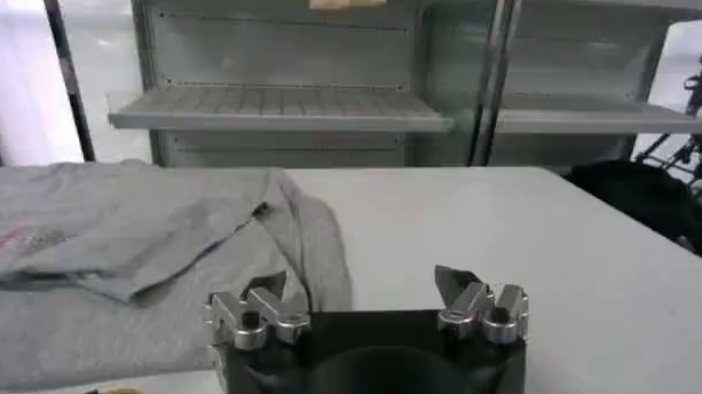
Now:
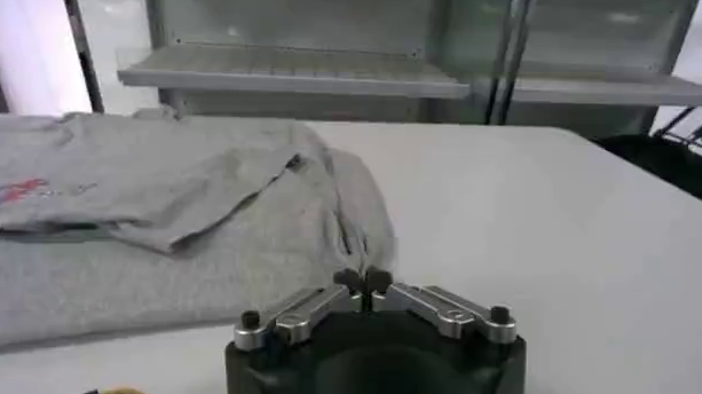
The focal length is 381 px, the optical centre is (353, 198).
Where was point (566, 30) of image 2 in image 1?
[545, 61]
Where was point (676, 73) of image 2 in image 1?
[651, 101]
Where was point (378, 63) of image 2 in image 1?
[364, 98]
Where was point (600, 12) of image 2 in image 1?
[576, 43]
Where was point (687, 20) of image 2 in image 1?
[659, 49]
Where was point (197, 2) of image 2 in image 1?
[187, 44]
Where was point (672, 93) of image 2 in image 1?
[649, 121]
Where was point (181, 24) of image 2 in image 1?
[171, 65]
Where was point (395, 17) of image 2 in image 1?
[380, 53]
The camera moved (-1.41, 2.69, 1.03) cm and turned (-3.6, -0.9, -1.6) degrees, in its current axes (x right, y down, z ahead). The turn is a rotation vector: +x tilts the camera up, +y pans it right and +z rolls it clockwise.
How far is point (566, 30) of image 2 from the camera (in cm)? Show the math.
Same point in image 1: (545, 61)
Lens distortion: small
Corrected for the turn = (545, 61) rotated by (3.6, 0.9, 1.6) degrees = (562, 38)
Shift in y = 38 - 30 = 8 px, too small to triangulate
Depth ≈ 139.5 cm
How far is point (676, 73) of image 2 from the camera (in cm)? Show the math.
Same point in image 1: (651, 101)
Lens distortion: small
Corrected for the turn = (651, 101) rotated by (3.6, 0.9, 1.6) degrees = (669, 82)
Shift in y = 82 - 73 = 9 px, too small to triangulate
Depth ≈ 155.2 cm
